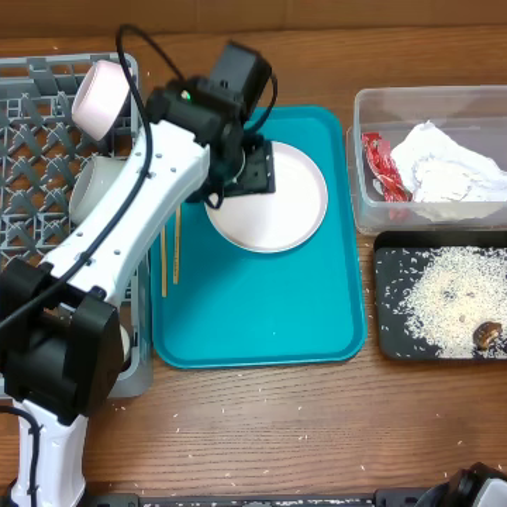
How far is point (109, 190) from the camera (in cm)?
52.9
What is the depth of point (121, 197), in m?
0.523
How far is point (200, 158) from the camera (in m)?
0.556
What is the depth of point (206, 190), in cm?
75.4
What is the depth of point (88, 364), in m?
0.480
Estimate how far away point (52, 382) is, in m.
0.511
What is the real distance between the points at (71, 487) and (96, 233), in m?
0.308
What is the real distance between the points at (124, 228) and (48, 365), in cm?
12.4
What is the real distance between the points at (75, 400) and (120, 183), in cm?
17.8
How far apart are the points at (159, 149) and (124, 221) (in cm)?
7.7
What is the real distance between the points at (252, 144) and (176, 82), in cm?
18.0
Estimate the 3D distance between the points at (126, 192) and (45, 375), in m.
0.160
